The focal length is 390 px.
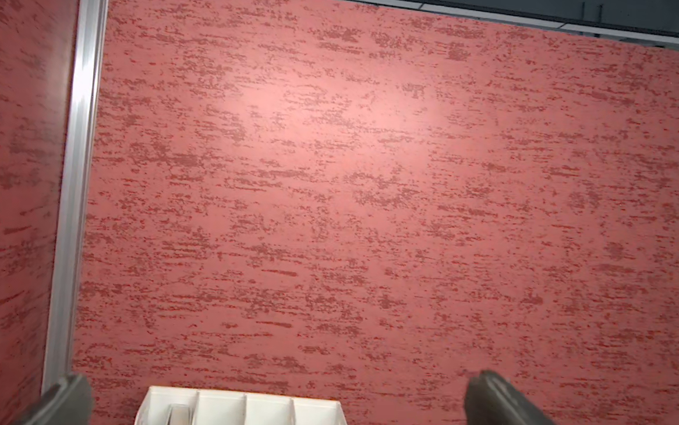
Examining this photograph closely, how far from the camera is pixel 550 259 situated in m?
0.818

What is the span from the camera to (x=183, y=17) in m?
0.613

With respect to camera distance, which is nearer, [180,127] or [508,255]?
[180,127]

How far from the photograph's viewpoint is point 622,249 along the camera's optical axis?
0.851m

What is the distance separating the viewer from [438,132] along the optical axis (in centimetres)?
73.8

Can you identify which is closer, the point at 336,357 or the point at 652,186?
the point at 336,357

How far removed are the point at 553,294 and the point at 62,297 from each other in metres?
0.877

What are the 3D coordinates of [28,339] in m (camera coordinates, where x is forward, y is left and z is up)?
(0.539, 0.465, -0.178)

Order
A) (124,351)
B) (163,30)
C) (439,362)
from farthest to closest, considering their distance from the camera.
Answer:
(439,362), (124,351), (163,30)

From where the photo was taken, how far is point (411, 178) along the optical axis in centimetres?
73.6

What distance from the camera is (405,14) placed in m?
0.700

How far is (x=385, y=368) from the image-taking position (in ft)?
2.514

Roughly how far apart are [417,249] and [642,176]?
0.458 meters

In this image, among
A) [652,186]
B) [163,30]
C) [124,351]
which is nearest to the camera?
[163,30]

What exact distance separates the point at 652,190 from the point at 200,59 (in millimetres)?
879

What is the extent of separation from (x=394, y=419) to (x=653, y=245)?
585mm

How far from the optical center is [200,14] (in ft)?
2.029

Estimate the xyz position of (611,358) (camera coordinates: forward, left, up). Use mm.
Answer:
(871, -503, -252)

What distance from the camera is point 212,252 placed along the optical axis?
67.0 centimetres

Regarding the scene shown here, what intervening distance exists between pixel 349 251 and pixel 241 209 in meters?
0.206

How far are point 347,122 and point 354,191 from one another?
0.116 metres

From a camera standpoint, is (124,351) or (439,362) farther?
(439,362)

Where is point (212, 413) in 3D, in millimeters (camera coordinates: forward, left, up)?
(662, 217, -310)
